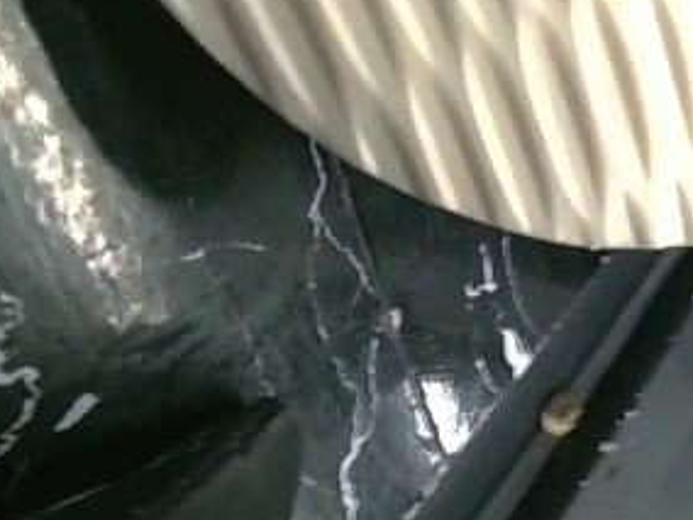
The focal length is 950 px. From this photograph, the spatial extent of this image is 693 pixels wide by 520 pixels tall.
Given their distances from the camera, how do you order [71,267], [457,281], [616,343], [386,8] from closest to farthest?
[386,8] < [71,267] < [457,281] < [616,343]

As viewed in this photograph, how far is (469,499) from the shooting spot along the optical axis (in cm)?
21.6

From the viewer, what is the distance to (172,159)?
5.47 inches

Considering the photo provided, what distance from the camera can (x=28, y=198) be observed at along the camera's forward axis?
0.124 metres

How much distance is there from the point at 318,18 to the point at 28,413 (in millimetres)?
61

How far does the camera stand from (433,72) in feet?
0.359

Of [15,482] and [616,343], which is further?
[616,343]

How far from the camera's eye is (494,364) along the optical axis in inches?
8.00

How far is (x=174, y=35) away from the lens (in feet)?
0.452

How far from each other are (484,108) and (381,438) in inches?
3.26

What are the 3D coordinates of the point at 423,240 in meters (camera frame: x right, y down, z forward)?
(0.015, -0.004, 0.182)

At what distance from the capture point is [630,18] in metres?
0.106

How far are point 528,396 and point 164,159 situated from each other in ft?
0.412

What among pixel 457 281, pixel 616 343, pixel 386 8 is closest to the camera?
pixel 386 8

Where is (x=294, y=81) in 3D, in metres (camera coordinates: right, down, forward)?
(-0.006, -0.020, 0.113)

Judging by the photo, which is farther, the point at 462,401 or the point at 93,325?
the point at 462,401

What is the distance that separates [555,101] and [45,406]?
7.4 centimetres

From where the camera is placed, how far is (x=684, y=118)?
0.380 ft

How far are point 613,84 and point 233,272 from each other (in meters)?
0.065

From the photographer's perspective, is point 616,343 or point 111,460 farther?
point 616,343

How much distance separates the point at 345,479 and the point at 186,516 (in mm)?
68

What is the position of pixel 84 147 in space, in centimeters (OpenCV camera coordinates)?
(-3.2, -1.4, 12.9)

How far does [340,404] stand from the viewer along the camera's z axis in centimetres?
16.8
